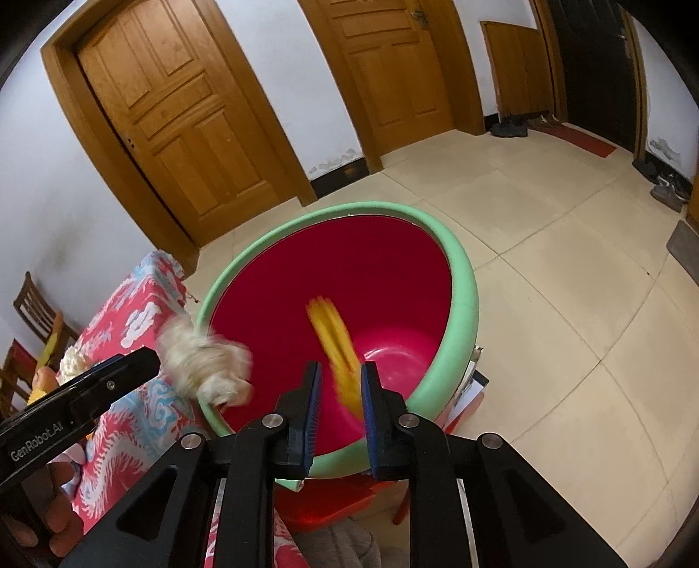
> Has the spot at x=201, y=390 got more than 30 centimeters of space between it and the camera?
No
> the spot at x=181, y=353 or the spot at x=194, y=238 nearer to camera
spot at x=181, y=353
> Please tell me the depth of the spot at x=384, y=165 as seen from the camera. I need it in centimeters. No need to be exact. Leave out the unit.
152
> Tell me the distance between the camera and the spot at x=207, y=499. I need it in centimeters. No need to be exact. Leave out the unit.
5
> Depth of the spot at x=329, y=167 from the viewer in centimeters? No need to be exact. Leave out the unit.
140
